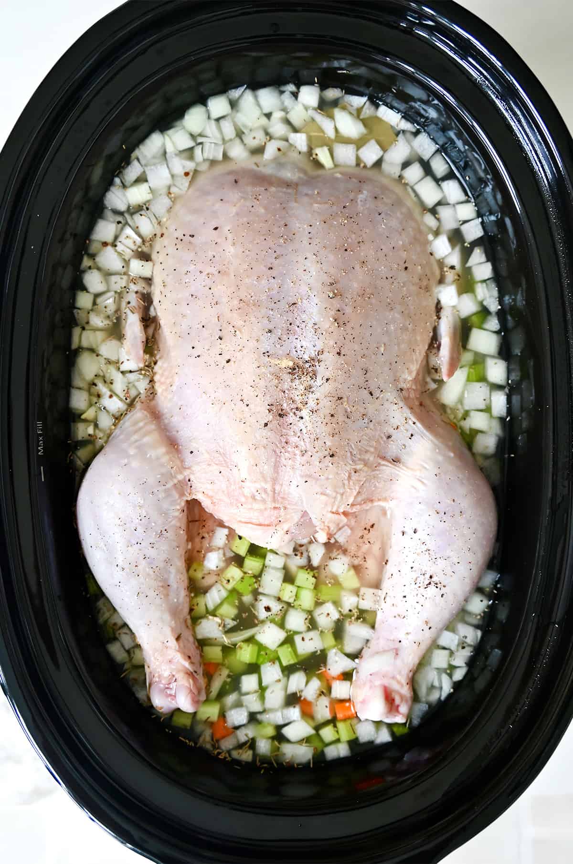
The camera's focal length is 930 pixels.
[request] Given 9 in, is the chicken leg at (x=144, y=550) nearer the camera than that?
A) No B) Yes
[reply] A
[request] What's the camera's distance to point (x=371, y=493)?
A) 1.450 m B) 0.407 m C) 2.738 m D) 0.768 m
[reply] B
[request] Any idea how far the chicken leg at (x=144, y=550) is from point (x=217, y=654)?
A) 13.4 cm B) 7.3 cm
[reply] B
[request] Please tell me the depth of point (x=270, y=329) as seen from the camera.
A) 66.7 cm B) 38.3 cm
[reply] B
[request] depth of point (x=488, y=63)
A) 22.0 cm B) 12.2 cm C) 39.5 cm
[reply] C
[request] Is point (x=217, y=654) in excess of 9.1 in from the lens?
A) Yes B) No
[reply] A
